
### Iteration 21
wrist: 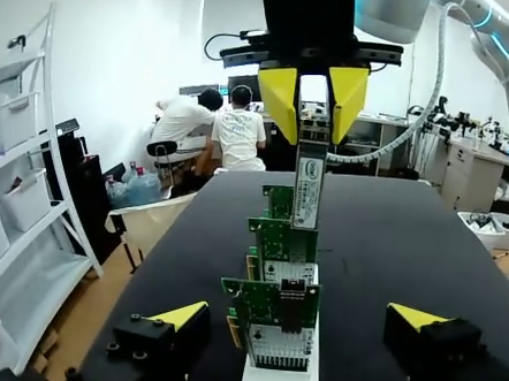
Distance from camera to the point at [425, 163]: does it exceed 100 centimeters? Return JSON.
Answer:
{"value": true}
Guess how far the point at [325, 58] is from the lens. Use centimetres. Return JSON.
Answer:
{"value_cm": 16.3}
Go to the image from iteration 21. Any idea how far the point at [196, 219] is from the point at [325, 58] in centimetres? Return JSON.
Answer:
{"value_cm": 43.0}
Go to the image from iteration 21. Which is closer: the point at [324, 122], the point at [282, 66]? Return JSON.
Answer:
{"value": "point at [324, 122]"}

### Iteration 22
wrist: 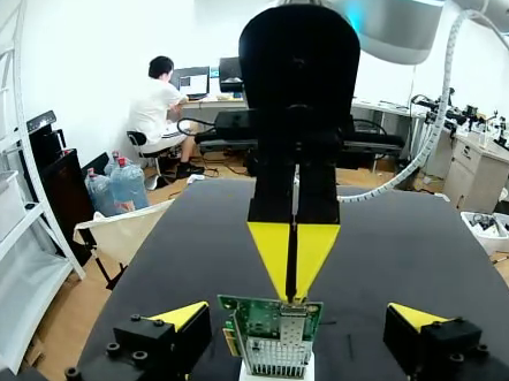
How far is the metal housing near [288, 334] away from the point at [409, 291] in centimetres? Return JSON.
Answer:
{"value_cm": 24.9}
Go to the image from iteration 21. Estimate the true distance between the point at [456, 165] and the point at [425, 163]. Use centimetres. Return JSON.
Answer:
{"value_cm": 60.2}
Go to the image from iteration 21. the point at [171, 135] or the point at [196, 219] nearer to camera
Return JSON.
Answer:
{"value": "point at [196, 219]"}
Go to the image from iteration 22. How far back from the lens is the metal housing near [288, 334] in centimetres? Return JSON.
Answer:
{"value_cm": 14.8}
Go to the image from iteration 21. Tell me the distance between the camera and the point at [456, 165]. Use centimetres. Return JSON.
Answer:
{"value_cm": 148.7}
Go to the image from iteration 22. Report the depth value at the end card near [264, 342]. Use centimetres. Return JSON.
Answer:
{"value_cm": 15.7}
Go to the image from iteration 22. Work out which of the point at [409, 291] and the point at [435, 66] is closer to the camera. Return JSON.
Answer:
{"value": "point at [409, 291]"}
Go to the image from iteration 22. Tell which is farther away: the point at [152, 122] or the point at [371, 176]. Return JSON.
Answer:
{"value": "point at [371, 176]"}
